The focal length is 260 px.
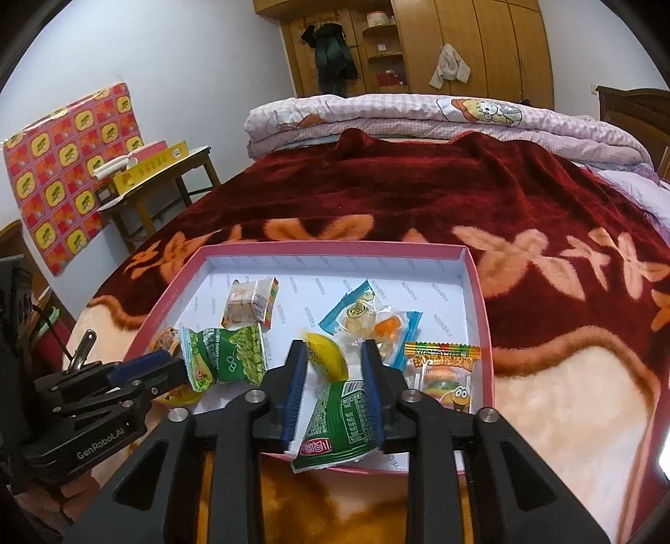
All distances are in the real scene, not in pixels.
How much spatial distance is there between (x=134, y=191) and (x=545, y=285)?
1295 mm

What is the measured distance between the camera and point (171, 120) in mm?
1220

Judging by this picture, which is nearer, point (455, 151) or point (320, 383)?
point (320, 383)

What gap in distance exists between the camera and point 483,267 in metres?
0.215

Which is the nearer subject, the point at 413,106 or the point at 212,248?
the point at 212,248

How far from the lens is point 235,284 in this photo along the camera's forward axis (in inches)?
8.93

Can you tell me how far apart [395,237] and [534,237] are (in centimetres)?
18.6

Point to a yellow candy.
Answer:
(327, 362)

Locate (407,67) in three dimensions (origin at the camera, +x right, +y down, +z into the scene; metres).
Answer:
(0.696, -2.088, 1.795)

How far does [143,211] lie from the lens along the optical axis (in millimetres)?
882

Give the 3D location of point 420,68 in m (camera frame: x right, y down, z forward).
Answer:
(0.816, -2.069, 1.754)

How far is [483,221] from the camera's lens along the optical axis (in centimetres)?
29.1

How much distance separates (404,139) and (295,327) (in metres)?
0.821

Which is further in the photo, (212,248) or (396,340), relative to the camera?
(212,248)

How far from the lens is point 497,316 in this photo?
18.1 centimetres

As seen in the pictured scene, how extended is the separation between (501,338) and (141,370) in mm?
276

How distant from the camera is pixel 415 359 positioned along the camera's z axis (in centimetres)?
14.9

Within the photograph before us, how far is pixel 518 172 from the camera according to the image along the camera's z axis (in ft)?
1.347
